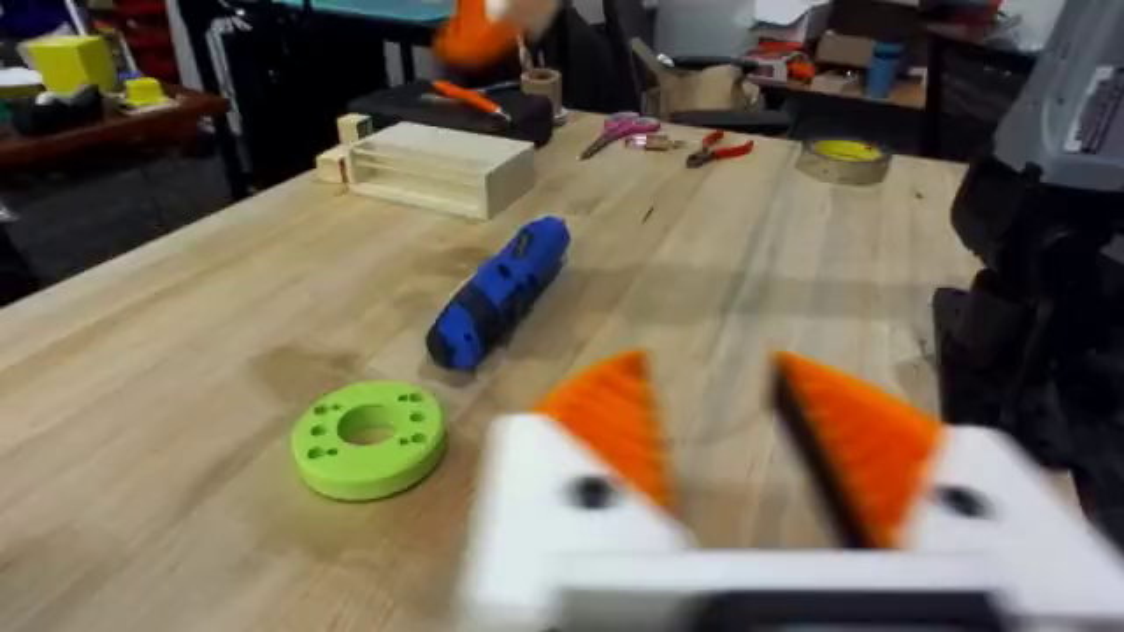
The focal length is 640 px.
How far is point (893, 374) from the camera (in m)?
0.46
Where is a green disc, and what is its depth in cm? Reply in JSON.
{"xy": [369, 432], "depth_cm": 39.9}
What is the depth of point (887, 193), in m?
0.75
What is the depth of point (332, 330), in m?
0.50
